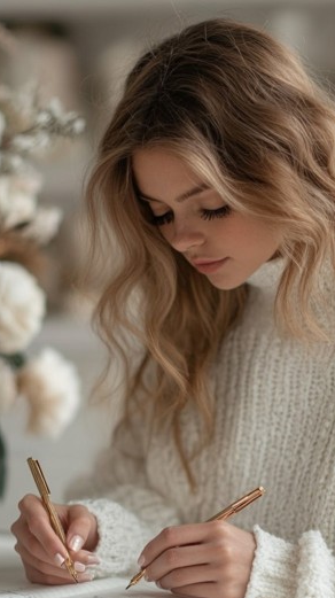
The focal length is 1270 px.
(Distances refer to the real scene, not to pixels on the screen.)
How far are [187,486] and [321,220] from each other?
1.27 feet

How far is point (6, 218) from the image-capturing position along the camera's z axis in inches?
68.4

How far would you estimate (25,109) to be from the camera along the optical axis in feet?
5.92

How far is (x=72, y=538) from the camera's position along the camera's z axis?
4.42 ft

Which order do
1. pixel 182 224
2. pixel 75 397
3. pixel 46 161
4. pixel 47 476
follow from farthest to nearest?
pixel 46 161, pixel 47 476, pixel 75 397, pixel 182 224

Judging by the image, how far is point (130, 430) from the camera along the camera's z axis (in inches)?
66.9

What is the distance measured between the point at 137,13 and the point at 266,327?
5.47 ft

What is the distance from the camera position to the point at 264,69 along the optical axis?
1.44m

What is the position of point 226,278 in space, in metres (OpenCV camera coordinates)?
(0.07, -0.02, 1.48)

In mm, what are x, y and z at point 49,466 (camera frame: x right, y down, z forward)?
(-221, 314, 2366)

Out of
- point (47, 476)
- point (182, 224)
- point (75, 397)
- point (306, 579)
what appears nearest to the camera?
point (306, 579)

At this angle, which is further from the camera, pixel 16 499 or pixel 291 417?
pixel 16 499

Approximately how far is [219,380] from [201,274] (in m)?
0.14

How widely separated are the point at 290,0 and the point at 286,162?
160 centimetres

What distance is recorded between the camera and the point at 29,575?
1373mm

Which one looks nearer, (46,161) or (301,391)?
(301,391)

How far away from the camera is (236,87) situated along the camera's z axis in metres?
1.42

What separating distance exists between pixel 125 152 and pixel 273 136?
17cm

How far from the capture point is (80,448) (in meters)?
2.97

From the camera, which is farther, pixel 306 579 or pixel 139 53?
pixel 139 53

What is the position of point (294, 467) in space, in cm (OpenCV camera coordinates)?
(15, 20, 150)

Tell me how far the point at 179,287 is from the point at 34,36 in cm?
164

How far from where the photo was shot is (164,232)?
153cm
